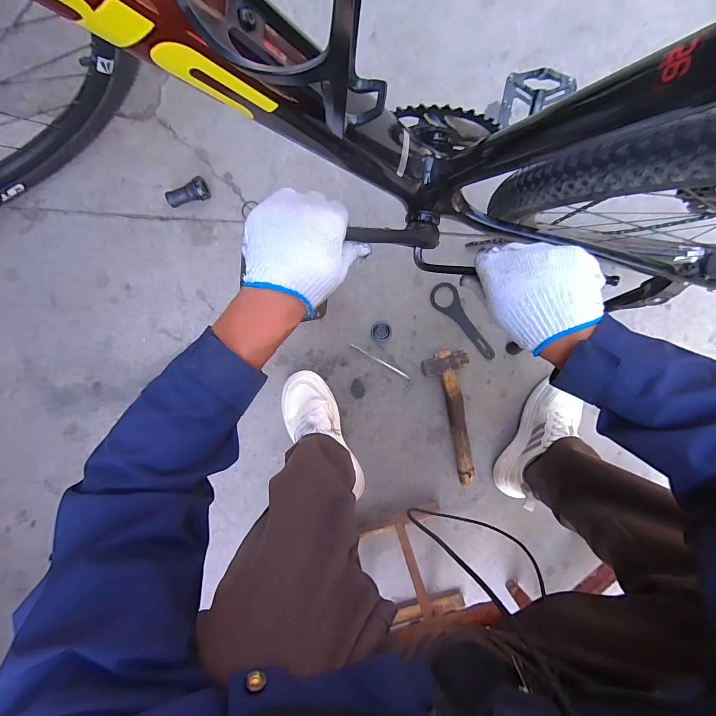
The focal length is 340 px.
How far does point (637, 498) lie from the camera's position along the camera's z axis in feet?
1.451

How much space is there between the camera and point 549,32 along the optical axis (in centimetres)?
68.2

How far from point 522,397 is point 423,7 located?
816 mm

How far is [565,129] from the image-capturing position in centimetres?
29.1

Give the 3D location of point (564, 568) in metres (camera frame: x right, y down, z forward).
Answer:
(0.480, 0.489, 0.780)

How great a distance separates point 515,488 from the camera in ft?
2.267

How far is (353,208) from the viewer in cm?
69.1

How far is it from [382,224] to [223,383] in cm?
53.8

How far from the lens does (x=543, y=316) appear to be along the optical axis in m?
0.314

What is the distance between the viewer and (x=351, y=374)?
722 mm

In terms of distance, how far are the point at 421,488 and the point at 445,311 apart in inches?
15.36

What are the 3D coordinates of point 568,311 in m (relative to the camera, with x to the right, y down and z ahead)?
(0.192, -0.043, 0.306)

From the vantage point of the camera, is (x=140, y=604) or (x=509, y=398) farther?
(x=509, y=398)

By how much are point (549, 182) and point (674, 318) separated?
656 mm

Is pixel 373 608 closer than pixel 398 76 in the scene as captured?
Yes

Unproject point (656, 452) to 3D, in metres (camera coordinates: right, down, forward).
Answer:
(0.251, 0.080, 0.283)

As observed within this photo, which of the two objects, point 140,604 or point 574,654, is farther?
point 574,654

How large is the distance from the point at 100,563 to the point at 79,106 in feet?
2.316

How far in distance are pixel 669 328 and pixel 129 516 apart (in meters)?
1.001

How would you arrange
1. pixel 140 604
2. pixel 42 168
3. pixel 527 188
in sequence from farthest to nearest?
pixel 42 168, pixel 527 188, pixel 140 604

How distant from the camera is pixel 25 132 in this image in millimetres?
616

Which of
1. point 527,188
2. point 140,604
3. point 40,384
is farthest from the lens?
point 40,384

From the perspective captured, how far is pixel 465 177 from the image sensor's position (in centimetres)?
35.4
